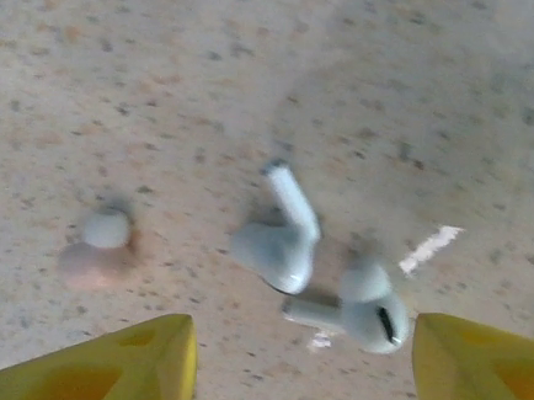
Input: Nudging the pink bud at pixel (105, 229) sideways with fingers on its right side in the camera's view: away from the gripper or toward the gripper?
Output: Away from the gripper
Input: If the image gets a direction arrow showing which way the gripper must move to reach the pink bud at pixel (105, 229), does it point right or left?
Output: Left
